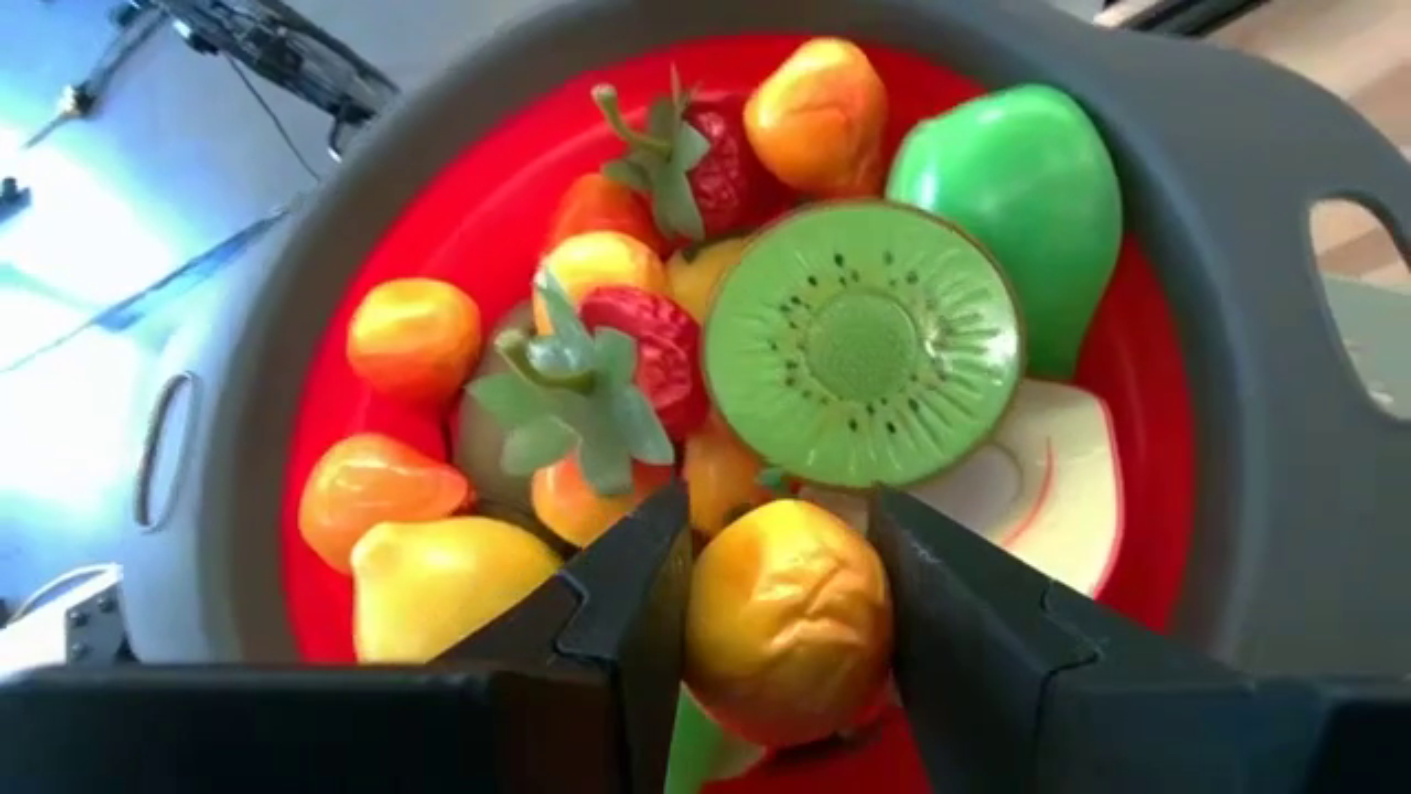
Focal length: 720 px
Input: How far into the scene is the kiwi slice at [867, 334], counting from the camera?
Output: Approximately 11.4 cm.
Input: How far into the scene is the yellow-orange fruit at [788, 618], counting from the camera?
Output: Approximately 8.4 cm.
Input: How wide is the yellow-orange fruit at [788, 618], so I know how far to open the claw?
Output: Approximately 2.5 cm.
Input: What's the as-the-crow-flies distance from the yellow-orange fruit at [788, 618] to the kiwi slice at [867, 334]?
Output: Approximately 4.9 cm.
